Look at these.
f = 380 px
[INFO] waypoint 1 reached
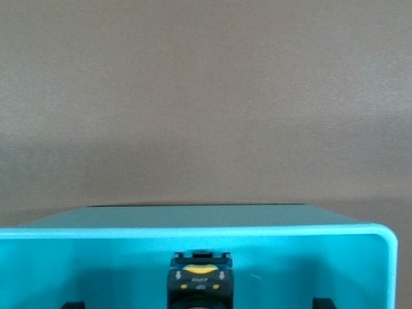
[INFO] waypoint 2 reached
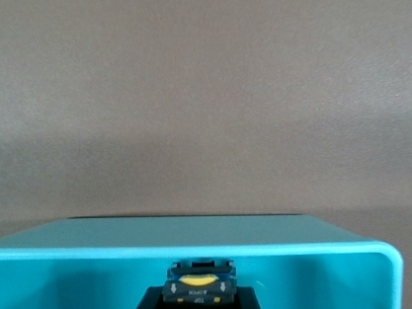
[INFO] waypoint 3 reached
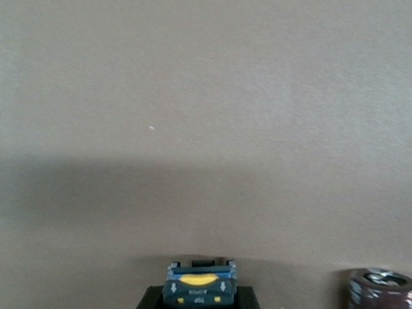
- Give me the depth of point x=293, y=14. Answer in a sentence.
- Judging by eye, point x=293, y=14 is 17.7 cm from the camera.
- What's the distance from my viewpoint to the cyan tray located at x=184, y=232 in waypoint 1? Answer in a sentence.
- Measured from the camera, the cyan tray located at x=184, y=232 in waypoint 1 is 14.3 cm away.
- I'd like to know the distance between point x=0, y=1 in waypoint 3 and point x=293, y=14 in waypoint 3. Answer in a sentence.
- The distance from point x=0, y=1 in waypoint 3 to point x=293, y=14 in waypoint 3 is 13.7 cm.
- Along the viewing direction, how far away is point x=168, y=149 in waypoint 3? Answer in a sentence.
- The z-distance from the camera to point x=168, y=149 in waypoint 3 is 18.3 cm.
